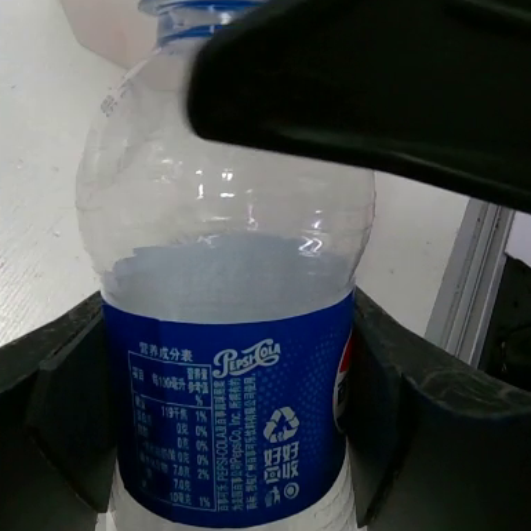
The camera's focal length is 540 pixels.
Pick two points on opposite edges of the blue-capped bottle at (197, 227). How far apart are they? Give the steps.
Real size ≈ 5.6 cm
Edges: (80, 227), (368, 227)
Apparent size = 368 - 80 = 288 px
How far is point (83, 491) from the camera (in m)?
0.10
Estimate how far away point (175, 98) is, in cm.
9.3
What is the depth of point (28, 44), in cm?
39.7
